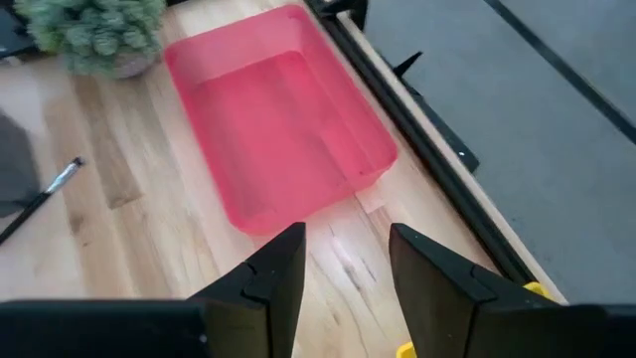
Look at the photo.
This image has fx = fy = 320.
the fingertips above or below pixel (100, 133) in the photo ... below
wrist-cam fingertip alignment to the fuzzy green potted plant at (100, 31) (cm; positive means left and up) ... 24, 8
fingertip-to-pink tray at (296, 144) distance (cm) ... 31
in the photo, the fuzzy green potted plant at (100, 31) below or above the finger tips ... above
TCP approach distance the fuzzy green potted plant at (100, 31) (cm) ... 28
